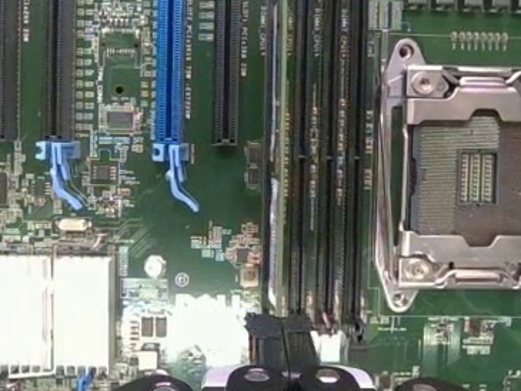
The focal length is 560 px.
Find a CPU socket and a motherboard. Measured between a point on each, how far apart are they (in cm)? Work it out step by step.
CPU socket: pixel (478, 186), depth ≈ 21.2 cm
Motherboard: pixel (358, 72), depth ≈ 21.0 cm
Gap in the image plane ≈ 6.3 cm
Depth gap = 21.2 - 21.0 = 0.2 cm
Straight-line distance = √(gap in the image plane² + depth gap²) = √(6.3² + 0.2²) = 6.3 cm
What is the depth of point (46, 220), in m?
0.210
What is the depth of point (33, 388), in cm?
21.1
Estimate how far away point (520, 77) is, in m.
0.212
